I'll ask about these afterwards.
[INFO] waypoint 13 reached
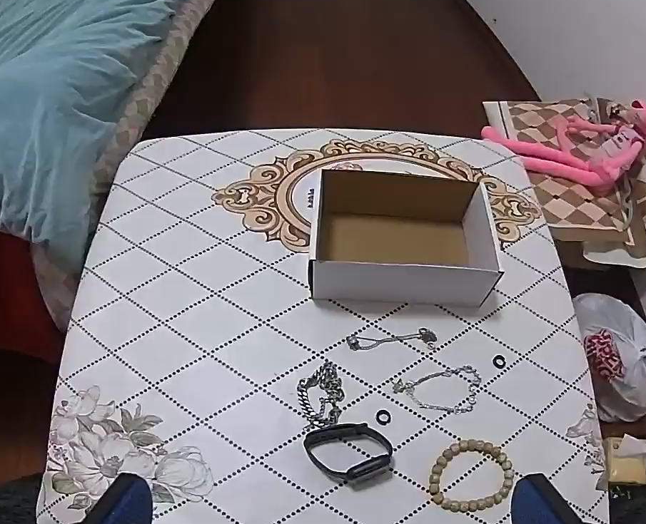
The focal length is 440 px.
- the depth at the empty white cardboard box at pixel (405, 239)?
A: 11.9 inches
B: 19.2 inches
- B
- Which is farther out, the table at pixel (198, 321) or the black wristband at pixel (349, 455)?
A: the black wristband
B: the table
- B
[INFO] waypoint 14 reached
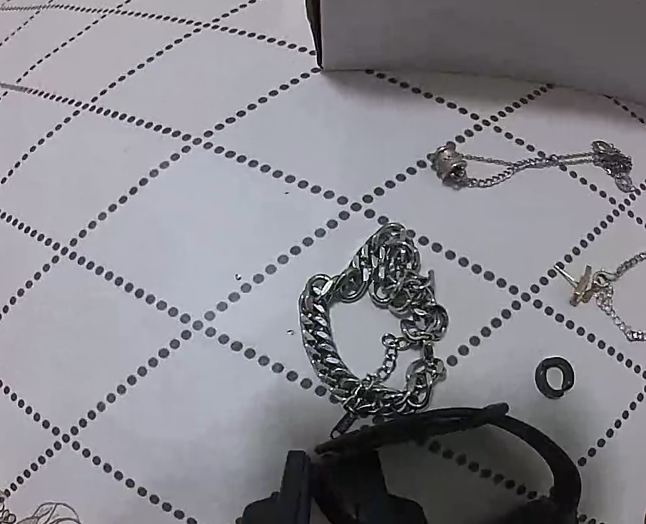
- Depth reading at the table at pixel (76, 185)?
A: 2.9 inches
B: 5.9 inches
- B
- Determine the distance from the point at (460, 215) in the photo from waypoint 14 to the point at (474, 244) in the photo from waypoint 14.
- 0.4 inches
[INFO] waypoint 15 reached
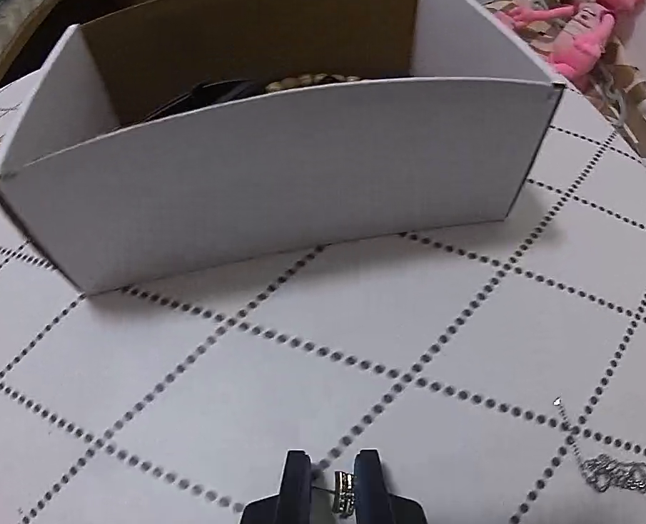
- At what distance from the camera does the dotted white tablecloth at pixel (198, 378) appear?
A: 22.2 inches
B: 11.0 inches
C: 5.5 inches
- C
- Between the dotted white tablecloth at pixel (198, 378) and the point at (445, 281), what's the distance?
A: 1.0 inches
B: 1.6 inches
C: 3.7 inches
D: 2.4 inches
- C
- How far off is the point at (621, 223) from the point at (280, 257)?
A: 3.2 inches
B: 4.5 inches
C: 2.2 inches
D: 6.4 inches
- D
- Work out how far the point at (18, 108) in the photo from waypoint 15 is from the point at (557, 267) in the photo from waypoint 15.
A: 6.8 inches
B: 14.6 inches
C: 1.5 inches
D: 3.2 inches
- B
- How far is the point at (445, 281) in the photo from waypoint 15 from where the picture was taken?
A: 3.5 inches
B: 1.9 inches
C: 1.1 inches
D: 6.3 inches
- D
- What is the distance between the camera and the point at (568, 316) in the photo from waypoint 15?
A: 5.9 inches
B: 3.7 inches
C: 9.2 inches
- A
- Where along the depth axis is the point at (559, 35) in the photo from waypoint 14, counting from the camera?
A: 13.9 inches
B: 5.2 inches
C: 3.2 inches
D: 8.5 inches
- B
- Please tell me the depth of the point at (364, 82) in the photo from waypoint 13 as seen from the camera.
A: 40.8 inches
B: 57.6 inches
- B
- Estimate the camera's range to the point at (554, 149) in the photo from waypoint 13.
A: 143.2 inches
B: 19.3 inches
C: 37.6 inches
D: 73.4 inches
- C
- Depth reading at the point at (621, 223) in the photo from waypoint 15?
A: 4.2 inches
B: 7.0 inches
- B
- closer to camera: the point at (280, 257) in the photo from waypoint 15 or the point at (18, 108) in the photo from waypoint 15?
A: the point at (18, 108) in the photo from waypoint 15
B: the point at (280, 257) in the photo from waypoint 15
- B
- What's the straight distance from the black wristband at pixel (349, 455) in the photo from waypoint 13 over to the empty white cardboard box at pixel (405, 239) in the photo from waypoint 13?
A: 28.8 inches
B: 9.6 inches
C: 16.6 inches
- B
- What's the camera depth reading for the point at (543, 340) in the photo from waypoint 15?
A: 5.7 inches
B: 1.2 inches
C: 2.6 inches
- A
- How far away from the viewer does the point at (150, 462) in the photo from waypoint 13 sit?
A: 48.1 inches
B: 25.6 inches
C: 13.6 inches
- C
